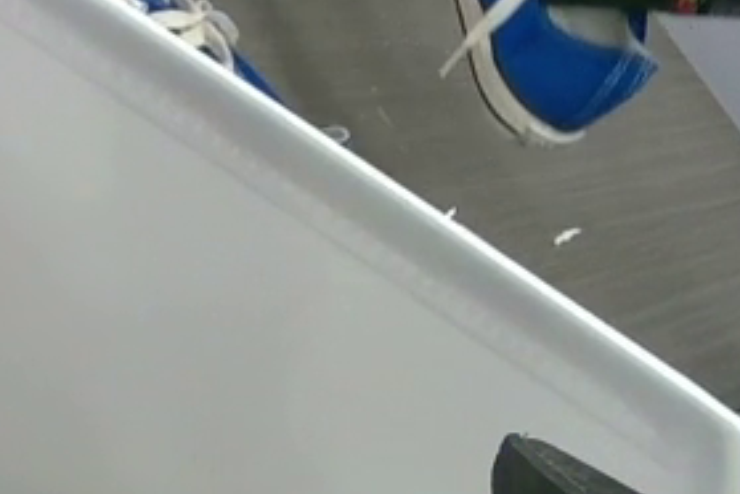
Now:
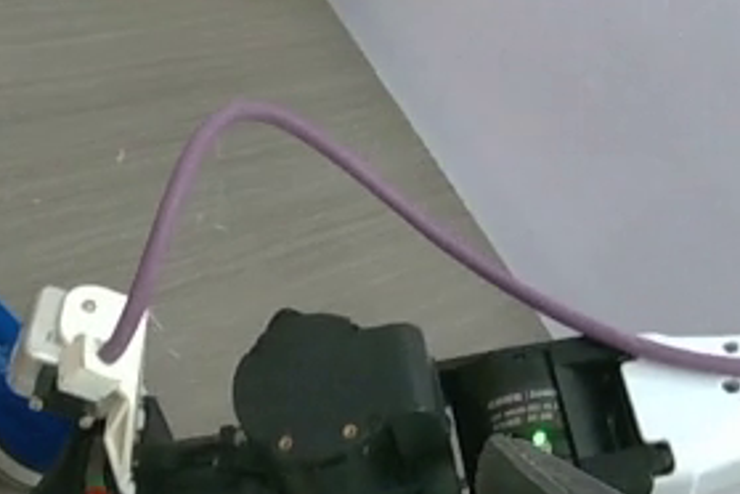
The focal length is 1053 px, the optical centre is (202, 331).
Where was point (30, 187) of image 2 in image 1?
out of view
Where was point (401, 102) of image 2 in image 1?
out of view
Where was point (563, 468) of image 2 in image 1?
on the gripper
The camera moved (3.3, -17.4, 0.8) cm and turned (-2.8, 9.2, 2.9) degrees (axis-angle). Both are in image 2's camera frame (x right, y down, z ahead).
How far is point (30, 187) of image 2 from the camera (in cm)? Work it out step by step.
Match in image 1: out of view, so can't triangulate
Depth ≈ 70.3 cm
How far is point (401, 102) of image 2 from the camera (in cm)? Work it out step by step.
Match in image 1: out of view, so can't triangulate
Depth ≈ 99.1 cm
